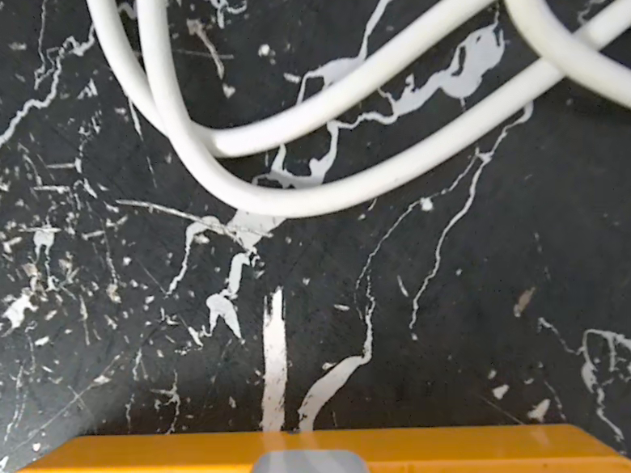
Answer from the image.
What's the depth to point [477, 166]? I need it in millimetres.
approx. 157 millimetres
What distance is point [349, 75] from the camera at? I need it in millimetres.
approx. 151 millimetres
Straight-line distance, point [477, 166] to point [349, 75]? I need it in millimetres.
approx. 42 millimetres
